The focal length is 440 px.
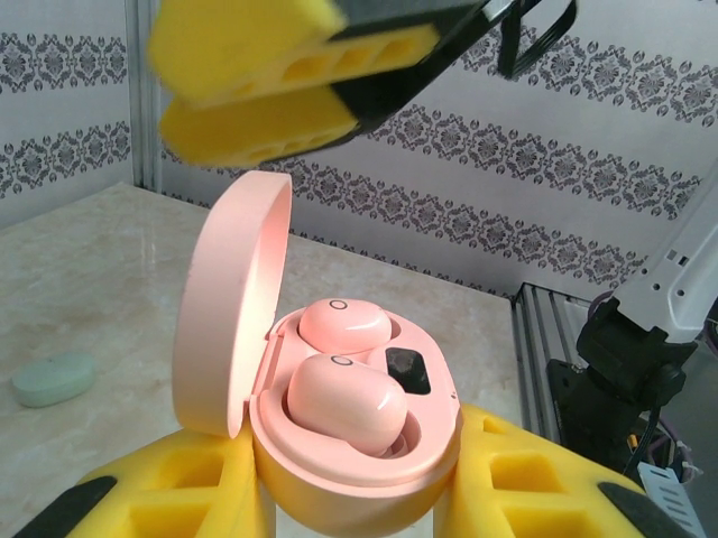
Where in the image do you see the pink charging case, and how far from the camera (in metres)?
(432, 448), 0.072 metres

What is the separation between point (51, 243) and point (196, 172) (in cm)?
30.8

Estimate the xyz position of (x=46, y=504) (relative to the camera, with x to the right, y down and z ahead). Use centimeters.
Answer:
(-21.6, 16.5, 30.9)

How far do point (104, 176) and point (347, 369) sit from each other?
82.9 cm

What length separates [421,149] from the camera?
0.704 metres

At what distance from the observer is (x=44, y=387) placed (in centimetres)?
36.4

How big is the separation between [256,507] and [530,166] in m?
0.698

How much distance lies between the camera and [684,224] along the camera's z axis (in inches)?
14.33

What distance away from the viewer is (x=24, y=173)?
61.5 centimetres

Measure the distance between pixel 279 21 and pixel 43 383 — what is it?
403 mm

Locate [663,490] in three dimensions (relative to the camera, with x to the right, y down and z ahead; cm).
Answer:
(30.5, 21.3, 42.6)

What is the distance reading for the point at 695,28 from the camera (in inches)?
21.70

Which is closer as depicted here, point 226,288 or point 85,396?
point 226,288

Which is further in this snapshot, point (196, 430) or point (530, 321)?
point (530, 321)

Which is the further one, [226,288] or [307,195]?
[307,195]

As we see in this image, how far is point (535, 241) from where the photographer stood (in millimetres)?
720

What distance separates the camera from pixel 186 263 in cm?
61.0

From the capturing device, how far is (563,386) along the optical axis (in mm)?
521
